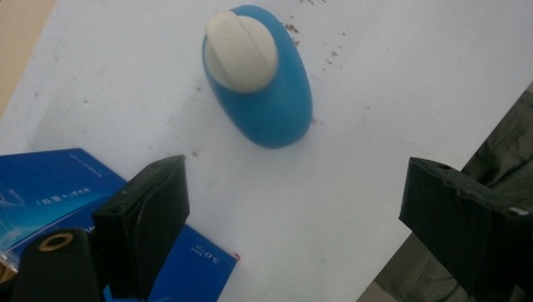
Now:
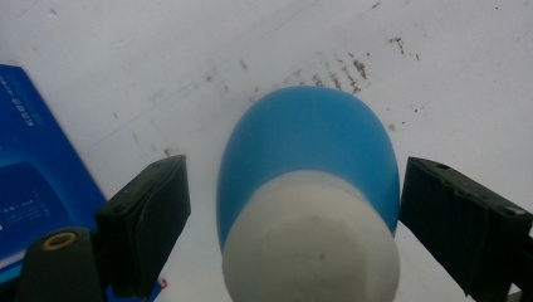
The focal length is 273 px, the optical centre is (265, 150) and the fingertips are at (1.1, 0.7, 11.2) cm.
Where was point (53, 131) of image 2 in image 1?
[115, 177]
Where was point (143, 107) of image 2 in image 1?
[166, 131]
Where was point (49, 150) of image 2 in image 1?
[118, 188]
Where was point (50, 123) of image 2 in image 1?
[111, 173]
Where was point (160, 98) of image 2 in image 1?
[173, 119]
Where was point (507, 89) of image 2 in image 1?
out of view
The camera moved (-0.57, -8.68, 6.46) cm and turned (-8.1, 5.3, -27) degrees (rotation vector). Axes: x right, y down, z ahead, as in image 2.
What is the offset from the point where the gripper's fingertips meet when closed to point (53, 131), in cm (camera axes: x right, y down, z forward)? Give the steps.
Same point in image 1: (115, 177)
Lens distortion: small
With the camera's turn undone = (115, 177) rotated by (8.1, -5.3, 27) degrees = (92, 58)
Parallax in y = 58 − 131 = -73 px
Pixels from centre = 58 − 150 = -92 px
Depth = (focal length × move down − pixels from centre × move ahead) ÷ parallax = (273 × (-8.68) − (-92) × 6.46) ÷ (-73) = (-2369.64 − (-594.32)) ÷ (-73) = -1775.32 ÷ (-73) = 24.3 cm
Right of the camera ≈ -19.1 cm
Down from the camera ≈ -1.7 cm
From the fingertips = (right, down, depth) − fingertips = (-19.1, -1.7, 24.3) − (1.1, 0.7, 11.2) = (-20.2, -2.4, 13.1) cm
Between the fingers? no
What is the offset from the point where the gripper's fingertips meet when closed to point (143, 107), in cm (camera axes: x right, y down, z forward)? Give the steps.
Same point in image 1: (166, 131)
Lens distortion: small
With the camera's turn undone = (166, 131) rotated by (8.1, -5.3, 27) degrees = (164, 39)
Parallax in y = 39 − 107 = -68 px
Pixels from centre = 39 − 150 = -111 px
Depth = (focal length × move down − pixels from centre × move ahead) ÷ parallax = (273 × (-8.68) − (-111) × 6.46) ÷ (-68) = (-2369.64 − (-717.06)) ÷ (-68) = -1652.58 ÷ (-68) = 24.3 cm
Right of the camera = (x − centre x) × depth ÷ focal length = (143 − 265) × 24.3 ÷ 273 = -10.9 cm
Down from the camera = (y − centre y) × depth ÷ focal length = (107 − 150) × 24.3 ÷ 273 = -3.8 cm
From the fingertips = (right, down, depth) − fingertips = (-10.9, -3.8, 24.3) − (1.1, 0.7, 11.2) = (-12.0, -4.5, 13.1) cm
Between the fingers? no
